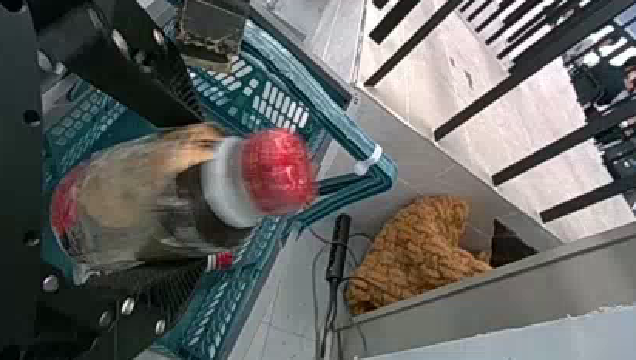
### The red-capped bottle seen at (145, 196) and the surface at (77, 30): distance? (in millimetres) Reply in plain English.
Roughly 60 millimeters.

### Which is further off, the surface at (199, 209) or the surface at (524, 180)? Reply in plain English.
The surface at (524, 180) sits farther back.

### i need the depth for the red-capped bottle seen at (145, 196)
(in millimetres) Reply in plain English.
Estimated at 130 millimeters.

